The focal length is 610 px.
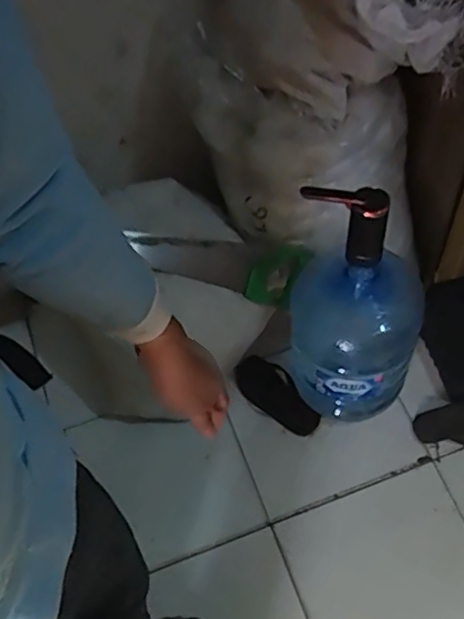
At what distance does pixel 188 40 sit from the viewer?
115.6 centimetres

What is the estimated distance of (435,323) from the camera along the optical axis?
4.742ft

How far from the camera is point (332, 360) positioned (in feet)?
3.869

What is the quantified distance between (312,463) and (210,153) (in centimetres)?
69.5

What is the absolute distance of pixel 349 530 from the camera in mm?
1267

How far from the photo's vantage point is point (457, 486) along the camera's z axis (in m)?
1.306

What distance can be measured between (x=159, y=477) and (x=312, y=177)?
71.7cm

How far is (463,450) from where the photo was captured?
1339mm

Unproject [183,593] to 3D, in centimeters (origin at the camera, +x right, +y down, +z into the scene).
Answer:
(-10.0, 59.2, 121.9)

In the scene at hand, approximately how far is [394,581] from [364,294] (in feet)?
1.993

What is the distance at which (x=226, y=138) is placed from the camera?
4.031ft

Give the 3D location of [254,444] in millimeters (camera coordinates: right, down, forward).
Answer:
(53, 314, 1385)

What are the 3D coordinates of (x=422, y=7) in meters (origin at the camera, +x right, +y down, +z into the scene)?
(0.302, -0.463, 1.016)

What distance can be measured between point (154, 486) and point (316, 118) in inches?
32.51

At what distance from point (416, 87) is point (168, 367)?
0.837m

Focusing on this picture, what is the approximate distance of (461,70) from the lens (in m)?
1.092

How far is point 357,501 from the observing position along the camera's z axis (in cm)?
129.9
